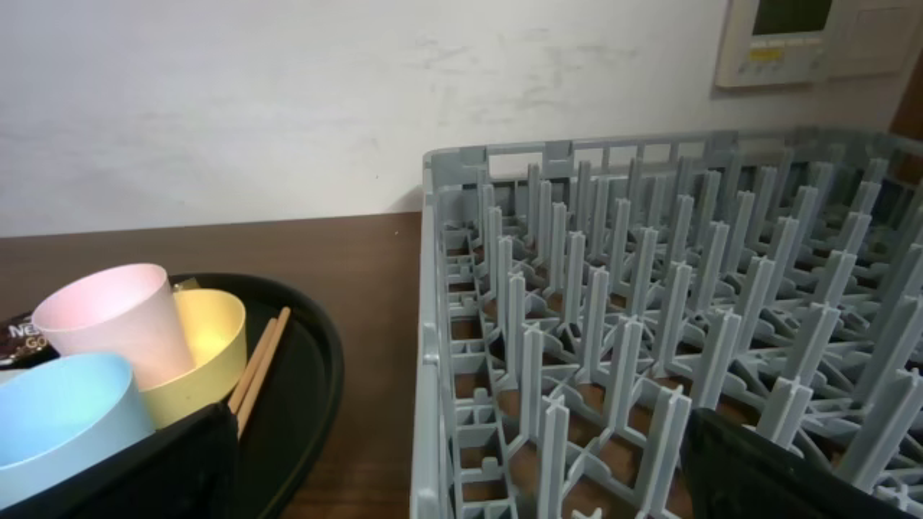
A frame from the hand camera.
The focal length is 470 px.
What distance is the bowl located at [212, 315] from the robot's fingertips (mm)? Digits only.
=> 335
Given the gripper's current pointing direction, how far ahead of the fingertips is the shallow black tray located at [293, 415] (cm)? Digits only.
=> 17.3
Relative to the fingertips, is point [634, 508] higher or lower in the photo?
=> lower
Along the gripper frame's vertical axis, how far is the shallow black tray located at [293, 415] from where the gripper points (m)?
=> down by 0.160
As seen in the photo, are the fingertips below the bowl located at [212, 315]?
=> yes
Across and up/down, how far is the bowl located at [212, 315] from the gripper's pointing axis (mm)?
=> left by 195 and down by 123
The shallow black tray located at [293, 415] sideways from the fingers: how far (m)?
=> left by 0.113
